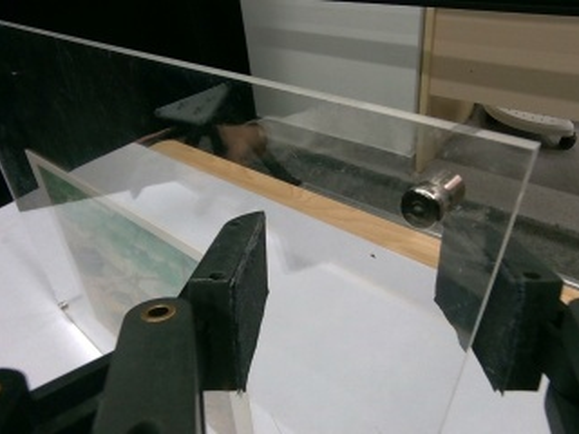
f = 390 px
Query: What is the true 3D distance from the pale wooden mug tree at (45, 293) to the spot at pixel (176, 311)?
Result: Pale wooden mug tree not visible.
Query: Find the distance between the panel at (163, 147) and the camera.
Result: Around 136 millimeters.
